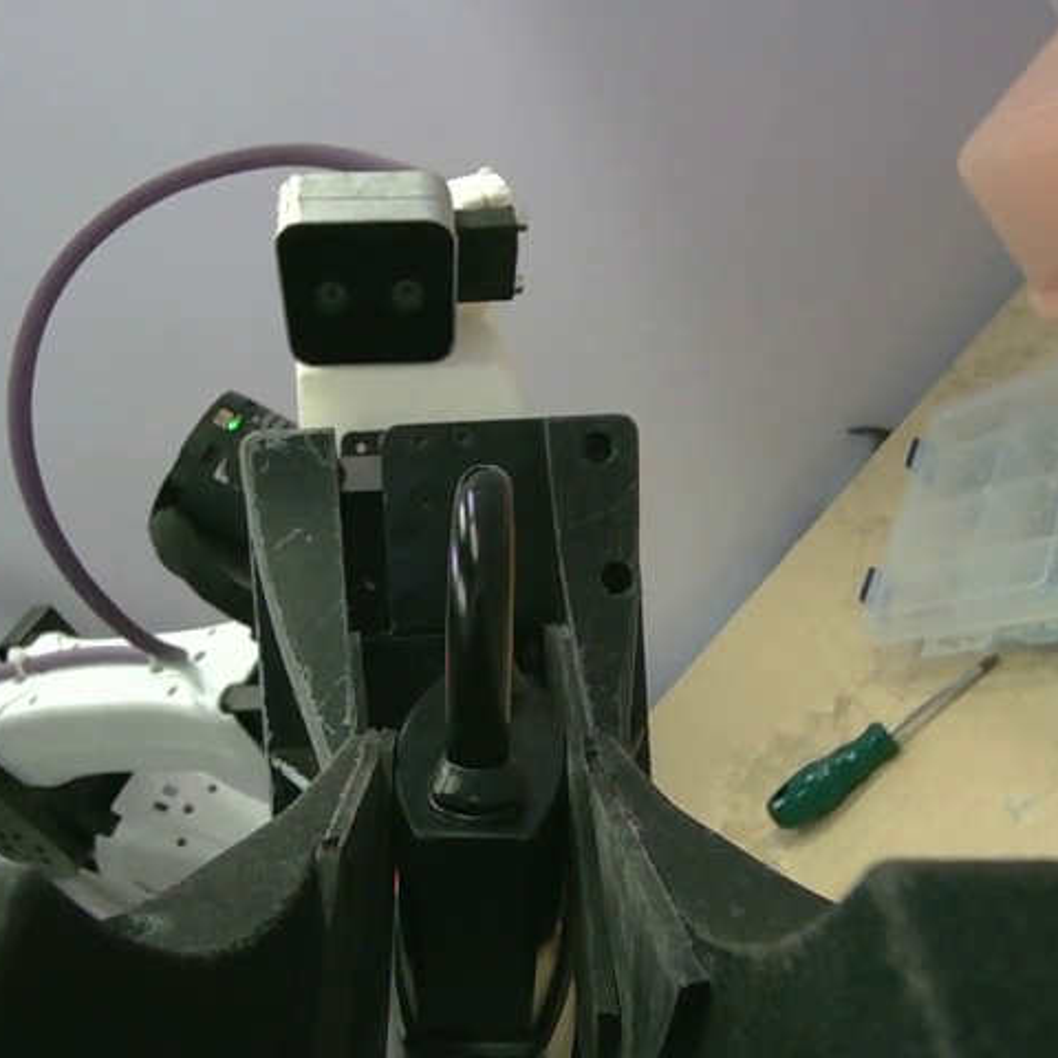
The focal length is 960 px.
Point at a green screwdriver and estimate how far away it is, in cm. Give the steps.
Pixel: (827, 781)
Edge pixels: (773, 820), (998, 660)
Size in pixels = √((998 - 773)² + (820 - 660)²) = 276 px
Physical size ≈ 16.0 cm
Distance from the camera = focal length × physical size / size in pixels = 960 × 16.0 / 276 = 55.7 cm
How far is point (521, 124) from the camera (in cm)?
71.9
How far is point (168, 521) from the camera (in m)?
0.30
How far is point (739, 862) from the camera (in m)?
0.08
